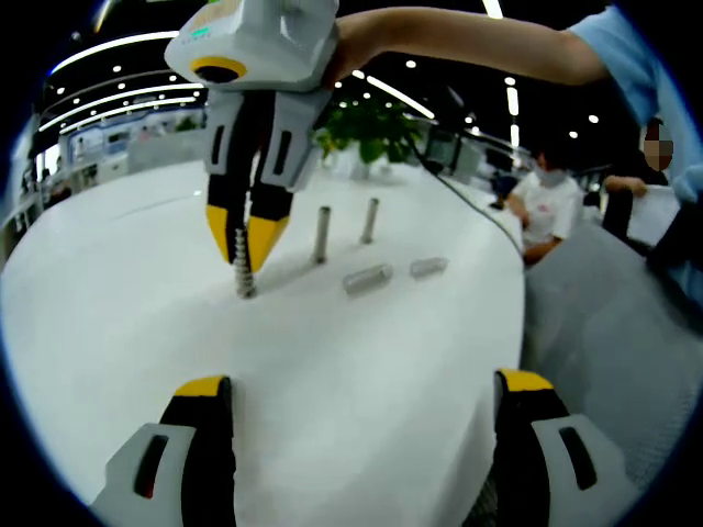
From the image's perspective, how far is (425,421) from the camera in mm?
111

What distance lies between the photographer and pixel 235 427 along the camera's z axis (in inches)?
3.43

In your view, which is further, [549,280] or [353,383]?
[549,280]

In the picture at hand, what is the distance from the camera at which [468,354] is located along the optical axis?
16.3 cm

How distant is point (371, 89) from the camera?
4135mm

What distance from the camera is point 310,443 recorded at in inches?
3.61

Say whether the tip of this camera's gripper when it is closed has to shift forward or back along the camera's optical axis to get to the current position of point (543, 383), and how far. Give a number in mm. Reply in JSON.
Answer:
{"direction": "back", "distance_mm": 47}

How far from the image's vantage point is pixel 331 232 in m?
0.312

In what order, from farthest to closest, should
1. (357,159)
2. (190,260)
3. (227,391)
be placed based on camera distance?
(357,159) → (190,260) → (227,391)

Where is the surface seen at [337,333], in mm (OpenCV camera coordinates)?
(-15, 46, 162)

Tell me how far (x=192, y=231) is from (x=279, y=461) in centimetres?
28.4

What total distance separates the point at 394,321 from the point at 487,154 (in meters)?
5.751

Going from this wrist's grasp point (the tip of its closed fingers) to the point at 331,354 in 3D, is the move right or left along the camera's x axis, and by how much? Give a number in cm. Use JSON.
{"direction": "left", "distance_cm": 2.1}

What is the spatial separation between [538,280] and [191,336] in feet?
1.373

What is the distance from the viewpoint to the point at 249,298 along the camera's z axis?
17.4 cm

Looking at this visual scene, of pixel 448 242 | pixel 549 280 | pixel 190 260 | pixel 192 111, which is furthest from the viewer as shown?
pixel 192 111

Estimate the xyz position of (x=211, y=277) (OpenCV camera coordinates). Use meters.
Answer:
(-0.134, 0.008, 0.183)

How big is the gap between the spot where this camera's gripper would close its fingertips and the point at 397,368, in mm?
37

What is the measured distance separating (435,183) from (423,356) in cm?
108.8

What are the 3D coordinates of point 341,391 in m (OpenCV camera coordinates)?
(-0.010, 0.072, 0.123)

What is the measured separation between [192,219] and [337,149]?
0.514 metres

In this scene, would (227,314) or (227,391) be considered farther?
(227,314)

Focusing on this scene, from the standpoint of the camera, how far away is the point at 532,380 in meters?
0.075

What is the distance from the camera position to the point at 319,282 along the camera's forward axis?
21.0 centimetres

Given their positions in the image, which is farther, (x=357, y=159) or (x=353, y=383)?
(x=357, y=159)

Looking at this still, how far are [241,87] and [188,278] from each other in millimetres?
167

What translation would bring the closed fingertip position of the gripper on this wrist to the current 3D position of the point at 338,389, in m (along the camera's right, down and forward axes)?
(-0.015, 0.012, 0.008)
